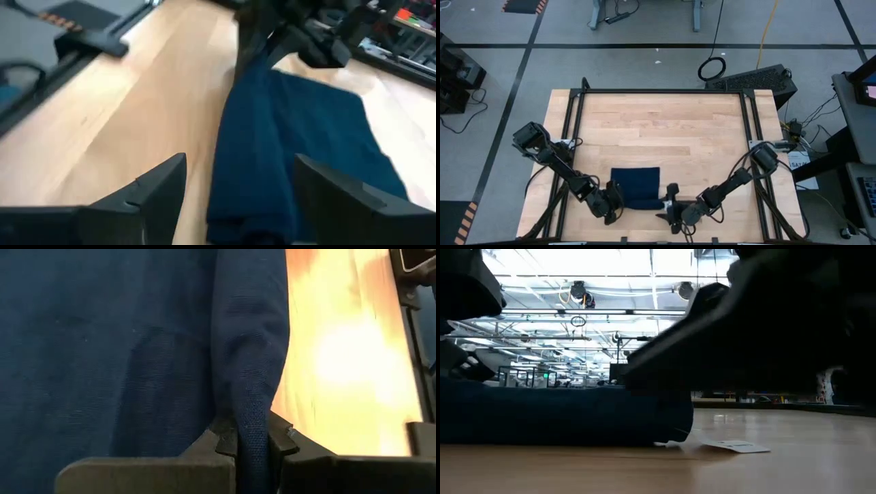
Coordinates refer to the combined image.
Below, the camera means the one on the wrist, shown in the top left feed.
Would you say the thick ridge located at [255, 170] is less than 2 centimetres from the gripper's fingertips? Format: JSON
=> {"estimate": false}
